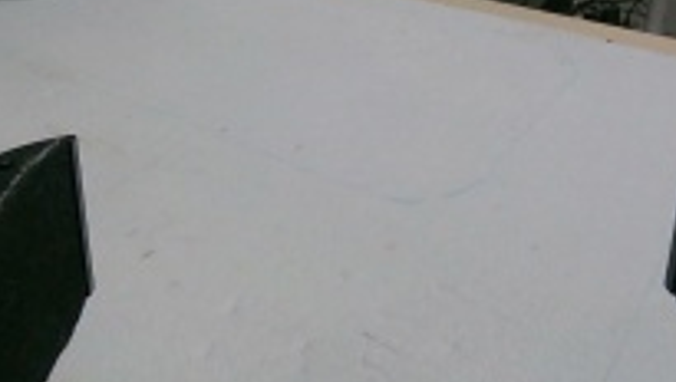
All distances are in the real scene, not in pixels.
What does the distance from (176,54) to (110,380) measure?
0.762 ft

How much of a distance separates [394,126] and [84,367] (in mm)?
175

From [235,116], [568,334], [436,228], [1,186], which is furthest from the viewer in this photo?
[235,116]

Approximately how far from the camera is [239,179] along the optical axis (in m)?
0.29

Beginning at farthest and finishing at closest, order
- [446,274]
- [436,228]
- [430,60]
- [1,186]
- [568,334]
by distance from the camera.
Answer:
1. [430,60]
2. [436,228]
3. [446,274]
4. [568,334]
5. [1,186]

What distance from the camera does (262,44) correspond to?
0.41 metres

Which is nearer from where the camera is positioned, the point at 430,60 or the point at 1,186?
the point at 1,186

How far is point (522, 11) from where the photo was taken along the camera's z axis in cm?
44.8

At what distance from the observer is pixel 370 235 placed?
26.5 cm

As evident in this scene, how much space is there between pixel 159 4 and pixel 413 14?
167mm

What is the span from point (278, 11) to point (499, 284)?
0.885ft

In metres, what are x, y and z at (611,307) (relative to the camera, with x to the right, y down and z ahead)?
(0.087, 0.037, 0.235)

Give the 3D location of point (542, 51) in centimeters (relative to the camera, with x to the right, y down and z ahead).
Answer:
(11.2, -7.8, 39.7)

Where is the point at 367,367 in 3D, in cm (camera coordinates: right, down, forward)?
(0.8, 5.1, 21.4)

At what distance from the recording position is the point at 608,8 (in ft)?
7.05

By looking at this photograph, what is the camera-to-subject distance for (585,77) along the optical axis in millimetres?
371

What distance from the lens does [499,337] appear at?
22.4 cm

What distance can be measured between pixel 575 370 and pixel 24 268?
0.18 metres

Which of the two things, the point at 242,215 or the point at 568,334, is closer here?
the point at 568,334

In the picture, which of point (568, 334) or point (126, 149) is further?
point (126, 149)

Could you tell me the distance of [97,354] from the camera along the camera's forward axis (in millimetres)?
217

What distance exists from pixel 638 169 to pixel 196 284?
0.18 meters

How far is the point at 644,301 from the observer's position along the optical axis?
0.778 feet
